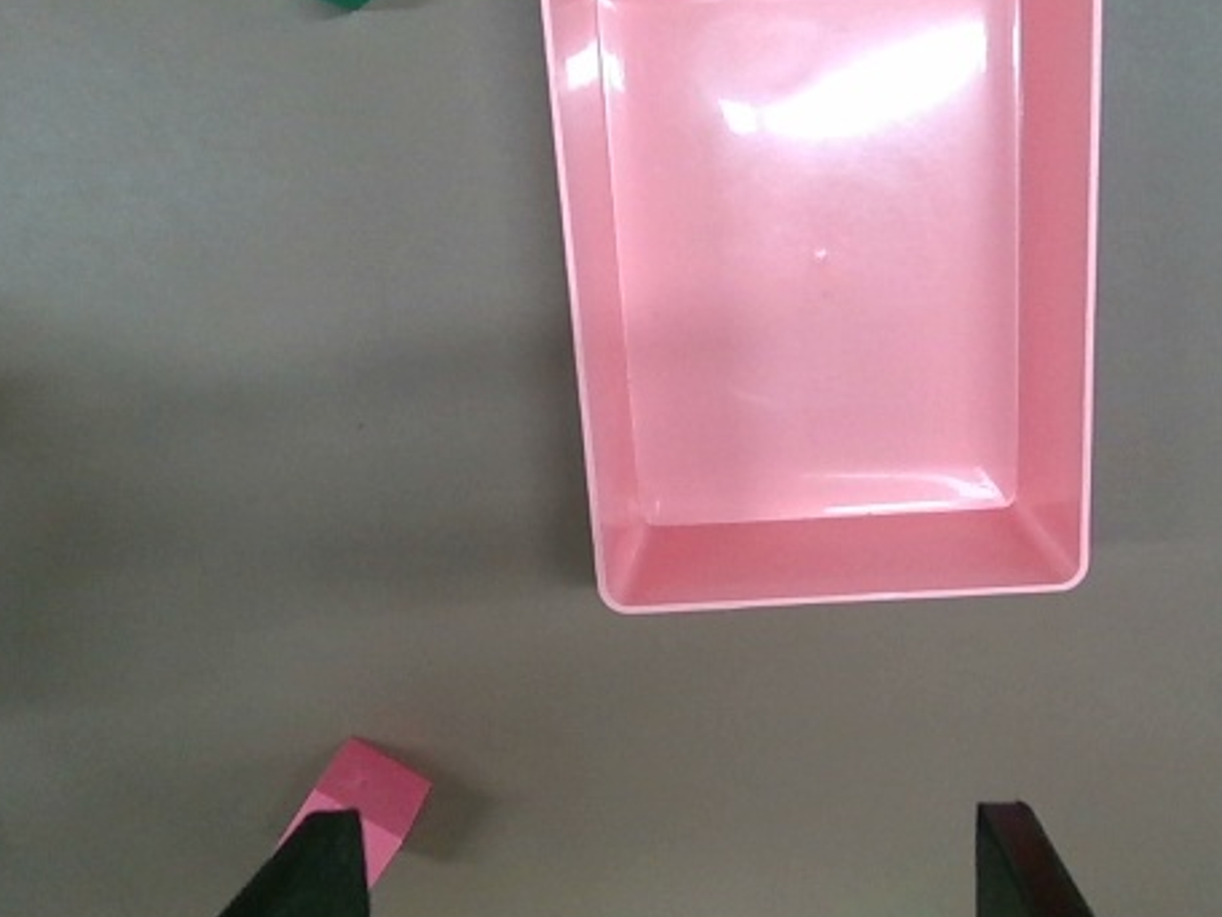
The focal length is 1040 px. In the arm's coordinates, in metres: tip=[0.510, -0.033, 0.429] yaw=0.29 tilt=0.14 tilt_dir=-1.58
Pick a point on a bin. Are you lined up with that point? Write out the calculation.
Bin: at (582, 277)
Going straight down, the gripper lands at: (743, 360)
Error right in the picture ≈ -0.074 m
Error up in the picture ≈ 0.054 m
Picture right, in the arm's axes = (cos(yaw), sin(yaw)) = (cos(0.29), sin(0.29)) = (0.958, 0.286)
Picture up, in the arm's axes = (-sin(yaw), cos(yaw)) = (-0.286, 0.958)
Move = error right × picture right + error up × picture up = -0.074 × (0.958, 0.286) + 0.054 × (-0.286, 0.958) = (-0.086, 0.031) m
New position = tip + move = (0.510, -0.033) + (-0.086, 0.031) = (0.424, -0.002) m
Distance to move = √((-0.086)² + 0.031²) = 0.091 m
Lined up (within 0.02 m)? 0.091 ≥ 0.02, so no
